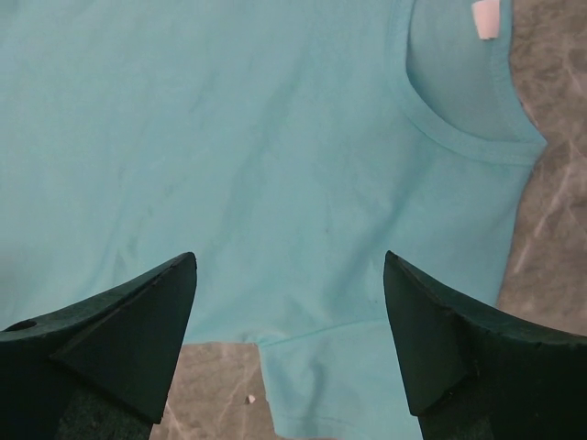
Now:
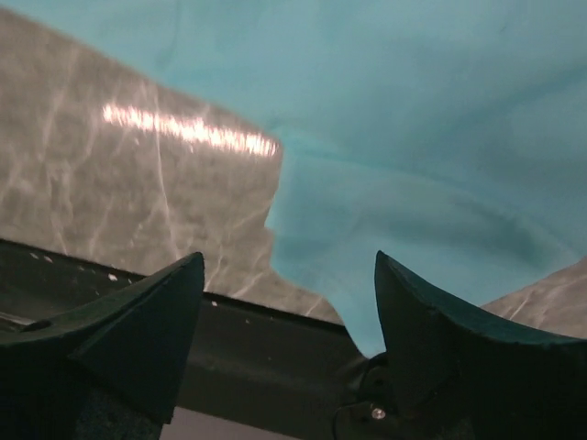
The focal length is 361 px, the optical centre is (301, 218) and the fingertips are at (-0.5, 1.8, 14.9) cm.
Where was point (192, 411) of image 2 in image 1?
out of view
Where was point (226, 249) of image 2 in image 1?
[220, 438]
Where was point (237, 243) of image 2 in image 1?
[225, 432]
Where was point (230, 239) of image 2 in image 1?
[220, 431]
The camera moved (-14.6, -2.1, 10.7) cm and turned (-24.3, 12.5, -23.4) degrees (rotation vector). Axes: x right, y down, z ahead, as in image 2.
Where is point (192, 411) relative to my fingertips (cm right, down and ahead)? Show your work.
In image 1: out of view, so can't triangulate
Estimated depth ≈ 30.6 cm
Right of the camera ≈ -9.4 cm
Down from the camera ≈ 16.5 cm
From the fingertips = (right, down, depth) − fingertips = (-9.4, 16.5, 30.6) − (-0.5, 1.8, 14.9) = (-8.9, 14.7, 15.7) cm
Is that point where the fingertips would close? no
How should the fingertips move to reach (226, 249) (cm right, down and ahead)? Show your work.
In image 1: (220, 438)
Lens distortion: small
With the camera's turn undone = (220, 438) rotated by (24.3, -12.5, 23.4) degrees = (99, 215)
Disparity in x = 99 − 226 = -127 px
Pixels from centre = 99 − 301 = -202 px
Depth = (focal length × move right − pixels from centre × move ahead) / disparity = (361 × (-14.6) − (-202) × 10.7) / (-127) = (-5270.6 − (-2161.4)) / (-127) = -3109.2 / (-127) = 24.5 cm
Right of the camera = (x − centre x) × depth / focal length = (226 − 301) × 24.5 / 361 = -5.1 cm
Down from the camera = (y − centre y) × depth / focal length = (249 − 218) × 24.5 / 361 = 2.1 cm
From the fingertips = (right, down, depth) − fingertips = (-5.1, 2.1, 24.5) − (-0.5, 1.8, 14.9) = (-4.6, 0.3, 9.6) cm
Is that point where the fingertips would close? no
